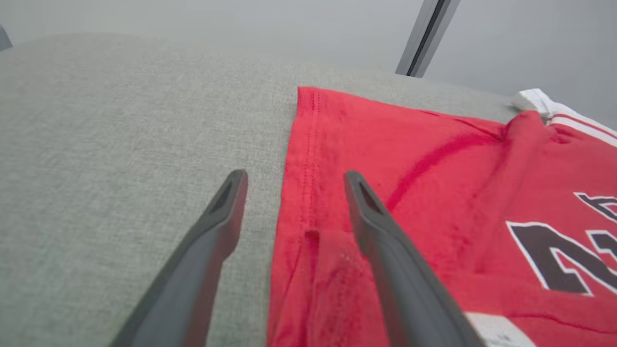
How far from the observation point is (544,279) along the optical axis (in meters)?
0.133

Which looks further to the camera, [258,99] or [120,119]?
[258,99]

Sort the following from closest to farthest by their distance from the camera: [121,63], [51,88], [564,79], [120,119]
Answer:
[120,119] → [51,88] → [121,63] → [564,79]

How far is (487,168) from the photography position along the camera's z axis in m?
0.191

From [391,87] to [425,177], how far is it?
0.462 feet

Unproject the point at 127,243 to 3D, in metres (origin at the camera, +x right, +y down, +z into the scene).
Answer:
(-0.083, 0.032, 0.117)

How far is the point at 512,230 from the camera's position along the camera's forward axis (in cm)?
15.5

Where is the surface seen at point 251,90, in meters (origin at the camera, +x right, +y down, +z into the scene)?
(-0.051, -0.074, 0.227)

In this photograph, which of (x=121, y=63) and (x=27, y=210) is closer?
(x=27, y=210)

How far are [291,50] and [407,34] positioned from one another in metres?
0.254

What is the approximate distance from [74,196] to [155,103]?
93 millimetres

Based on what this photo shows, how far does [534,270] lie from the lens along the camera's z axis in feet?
0.448

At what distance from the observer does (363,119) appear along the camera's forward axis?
20.6cm

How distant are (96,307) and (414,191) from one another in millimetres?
168

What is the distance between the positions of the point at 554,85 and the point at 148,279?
33.84 inches

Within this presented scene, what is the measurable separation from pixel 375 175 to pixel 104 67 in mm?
260

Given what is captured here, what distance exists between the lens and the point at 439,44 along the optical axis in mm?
564

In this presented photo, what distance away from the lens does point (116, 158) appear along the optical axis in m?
0.150

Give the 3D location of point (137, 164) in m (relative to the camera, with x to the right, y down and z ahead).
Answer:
(-0.100, -0.005, 0.149)

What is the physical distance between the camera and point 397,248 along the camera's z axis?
0.072 metres

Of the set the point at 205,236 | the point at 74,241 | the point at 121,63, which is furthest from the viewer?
the point at 121,63

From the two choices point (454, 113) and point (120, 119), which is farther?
point (454, 113)

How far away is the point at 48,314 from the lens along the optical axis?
0.095 m
